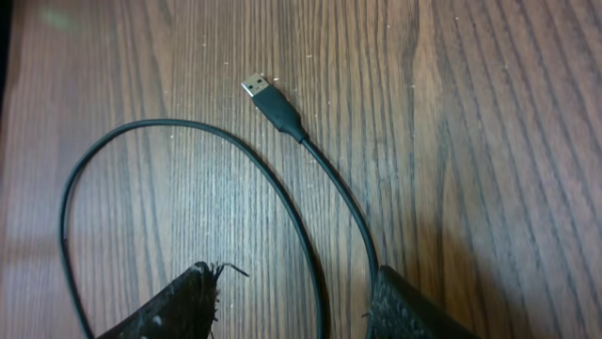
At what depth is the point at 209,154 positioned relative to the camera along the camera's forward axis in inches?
7.37

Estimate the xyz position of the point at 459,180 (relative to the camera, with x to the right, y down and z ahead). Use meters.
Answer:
(0.071, 0.005, 0.134)

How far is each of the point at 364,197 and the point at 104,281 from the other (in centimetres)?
18.4

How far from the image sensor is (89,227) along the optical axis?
0.718ft

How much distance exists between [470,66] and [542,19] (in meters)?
0.033

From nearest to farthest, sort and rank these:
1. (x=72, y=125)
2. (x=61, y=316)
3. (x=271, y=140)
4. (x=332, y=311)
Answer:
(x=332, y=311)
(x=271, y=140)
(x=61, y=316)
(x=72, y=125)

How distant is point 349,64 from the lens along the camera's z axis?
0.161 meters

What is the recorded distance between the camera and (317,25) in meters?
0.172

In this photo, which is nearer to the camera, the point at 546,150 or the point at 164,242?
the point at 546,150

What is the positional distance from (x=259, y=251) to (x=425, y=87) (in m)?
0.119

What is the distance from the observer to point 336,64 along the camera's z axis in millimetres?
164

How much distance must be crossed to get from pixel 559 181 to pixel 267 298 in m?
0.142

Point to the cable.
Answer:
(110, 136)

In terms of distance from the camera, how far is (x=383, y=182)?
0.480ft

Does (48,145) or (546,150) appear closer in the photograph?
(546,150)

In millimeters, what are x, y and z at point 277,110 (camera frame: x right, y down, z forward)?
(-12, -31, 166)

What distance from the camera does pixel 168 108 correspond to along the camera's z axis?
8.10 inches

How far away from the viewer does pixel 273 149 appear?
0.171 meters
